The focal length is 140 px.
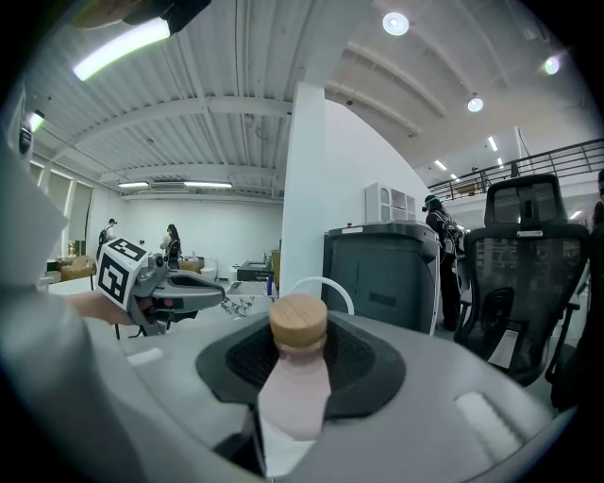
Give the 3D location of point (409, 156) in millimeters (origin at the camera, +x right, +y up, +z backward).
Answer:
(4188, 3304, -4292)

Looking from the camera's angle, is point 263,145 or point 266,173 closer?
point 263,145

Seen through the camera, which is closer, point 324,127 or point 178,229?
point 324,127

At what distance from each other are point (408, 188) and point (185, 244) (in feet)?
17.891

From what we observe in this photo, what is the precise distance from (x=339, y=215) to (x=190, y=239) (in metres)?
3.903

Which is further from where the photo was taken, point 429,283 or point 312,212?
point 312,212

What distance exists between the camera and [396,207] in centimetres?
185.8

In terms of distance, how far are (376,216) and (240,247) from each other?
3319 mm

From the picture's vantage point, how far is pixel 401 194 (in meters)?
1.904

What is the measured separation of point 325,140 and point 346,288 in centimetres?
97.1

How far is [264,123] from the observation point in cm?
152.4

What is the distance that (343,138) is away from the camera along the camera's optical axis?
1.860 meters

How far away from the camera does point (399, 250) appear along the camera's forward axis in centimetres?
48.0

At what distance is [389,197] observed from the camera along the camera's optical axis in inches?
71.44

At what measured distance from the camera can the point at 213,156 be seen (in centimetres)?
215.8

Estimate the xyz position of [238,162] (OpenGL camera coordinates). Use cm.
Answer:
(-124.7, 153.9, -246.9)

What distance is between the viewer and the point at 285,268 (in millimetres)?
791
